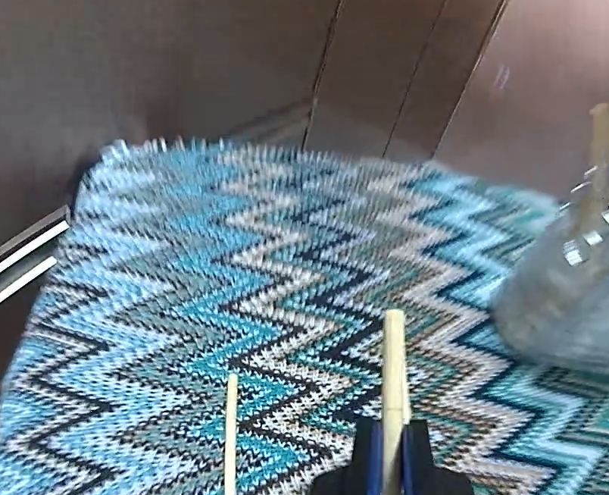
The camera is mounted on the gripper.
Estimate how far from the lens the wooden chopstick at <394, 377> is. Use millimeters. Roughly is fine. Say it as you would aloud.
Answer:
One hundred twenty millimetres.
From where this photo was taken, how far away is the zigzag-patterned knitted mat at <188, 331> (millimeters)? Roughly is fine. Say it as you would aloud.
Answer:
Two hundred seventy millimetres.
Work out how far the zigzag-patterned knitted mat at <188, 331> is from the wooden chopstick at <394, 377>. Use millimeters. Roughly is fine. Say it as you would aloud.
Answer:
One hundred seventy-eight millimetres.
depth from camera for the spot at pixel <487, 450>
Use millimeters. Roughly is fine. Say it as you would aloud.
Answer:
Two hundred forty-two millimetres.
